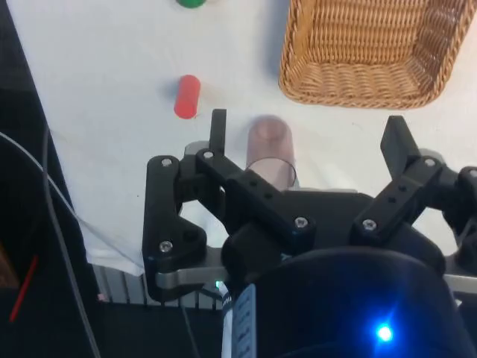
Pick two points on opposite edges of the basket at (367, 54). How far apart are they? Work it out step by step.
Real span ~ 19.0 cm
Opposite edges: (282, 54), (456, 54)
Apparent span = 456 - 282 = 174 px
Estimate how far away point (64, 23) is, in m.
0.56
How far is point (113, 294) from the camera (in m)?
1.05
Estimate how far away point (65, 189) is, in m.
0.83
